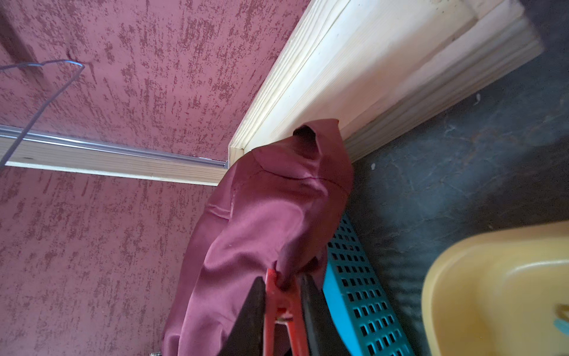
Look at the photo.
Along the gripper's pointing direction, the teal basket @ <364, 318> lies ahead of the fingertips by 3.3 cm.
The gap from the gripper tips to the red clip @ <283, 306> is around 1.8 cm.
In the gripper's camera frame, the direction toward the teal basket @ <364, 318> is down.
To line the gripper up with the teal basket @ <364, 318>, it needs to move 6.6 cm right.
